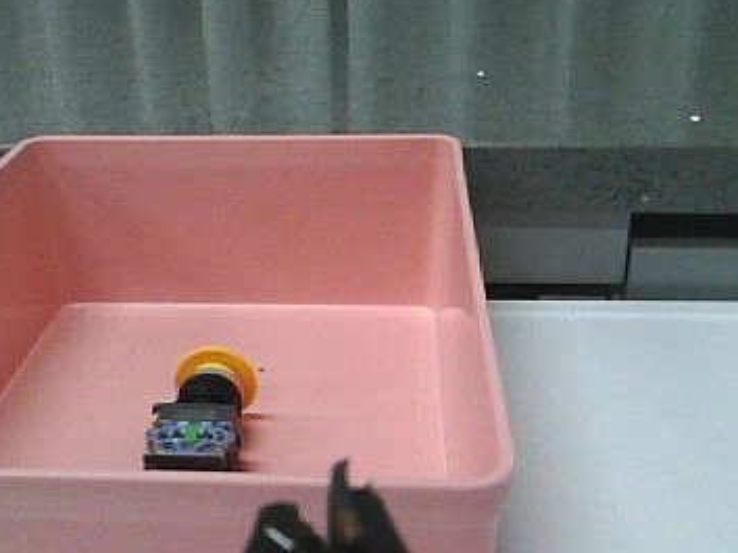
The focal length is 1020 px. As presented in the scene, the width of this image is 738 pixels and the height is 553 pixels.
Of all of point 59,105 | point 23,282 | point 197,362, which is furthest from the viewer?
point 59,105

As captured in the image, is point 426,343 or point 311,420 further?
point 426,343

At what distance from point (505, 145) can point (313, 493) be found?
13.49 inches

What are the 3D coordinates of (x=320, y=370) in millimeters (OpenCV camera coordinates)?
(-25, 49, 528)

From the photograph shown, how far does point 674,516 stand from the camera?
0.425 m

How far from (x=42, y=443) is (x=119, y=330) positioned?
0.111 metres

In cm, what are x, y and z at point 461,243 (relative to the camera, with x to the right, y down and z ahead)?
(4.0, -1.4, 44.9)

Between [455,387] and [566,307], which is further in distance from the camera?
[566,307]

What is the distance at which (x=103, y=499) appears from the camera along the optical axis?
0.277 m

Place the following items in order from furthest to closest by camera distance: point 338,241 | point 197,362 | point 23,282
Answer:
point 338,241 → point 23,282 → point 197,362

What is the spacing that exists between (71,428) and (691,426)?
0.288 m

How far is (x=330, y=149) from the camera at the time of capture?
55.7 centimetres

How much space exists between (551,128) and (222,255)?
0.204 metres

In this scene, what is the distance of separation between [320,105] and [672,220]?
0.225 metres

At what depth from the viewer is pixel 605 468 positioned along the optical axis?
0.455m

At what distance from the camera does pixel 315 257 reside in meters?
0.582

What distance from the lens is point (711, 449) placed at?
1.537 feet

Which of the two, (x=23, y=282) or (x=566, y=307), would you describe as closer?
(x=23, y=282)

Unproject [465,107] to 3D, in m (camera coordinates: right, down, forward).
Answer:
(0.060, -0.105, 0.647)

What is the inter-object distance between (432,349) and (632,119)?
19.2 centimetres

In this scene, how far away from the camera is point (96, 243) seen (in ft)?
1.902

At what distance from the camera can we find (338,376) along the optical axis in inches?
20.55

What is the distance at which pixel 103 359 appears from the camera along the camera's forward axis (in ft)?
1.751
